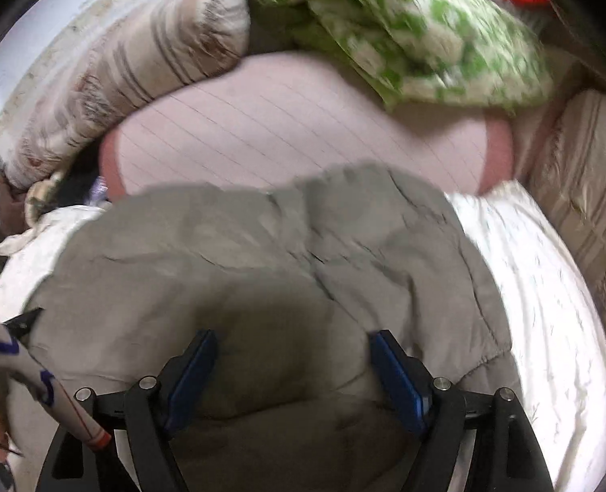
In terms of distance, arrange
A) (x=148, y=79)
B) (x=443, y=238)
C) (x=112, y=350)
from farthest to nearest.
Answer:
(x=148, y=79) → (x=443, y=238) → (x=112, y=350)

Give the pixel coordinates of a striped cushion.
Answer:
[581,198]

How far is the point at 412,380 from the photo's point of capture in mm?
71

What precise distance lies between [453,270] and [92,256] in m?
0.258

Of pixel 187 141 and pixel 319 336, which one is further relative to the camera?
pixel 187 141

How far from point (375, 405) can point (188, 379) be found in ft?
0.259

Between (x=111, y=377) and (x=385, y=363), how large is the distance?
13.5cm

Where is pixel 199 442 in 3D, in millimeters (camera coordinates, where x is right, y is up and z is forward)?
(-45, -85, 75)

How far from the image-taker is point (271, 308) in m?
0.119

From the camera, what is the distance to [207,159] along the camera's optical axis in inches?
13.12

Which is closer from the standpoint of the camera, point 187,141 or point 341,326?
point 341,326

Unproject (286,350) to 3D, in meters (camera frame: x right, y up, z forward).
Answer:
(-0.007, -0.047, 0.104)

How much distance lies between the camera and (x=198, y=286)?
0.129m

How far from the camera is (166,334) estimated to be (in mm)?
106

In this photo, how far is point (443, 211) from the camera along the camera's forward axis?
16.8 centimetres

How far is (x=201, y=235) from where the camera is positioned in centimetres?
16.0

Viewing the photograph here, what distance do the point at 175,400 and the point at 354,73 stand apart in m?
0.397

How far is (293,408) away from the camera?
90mm
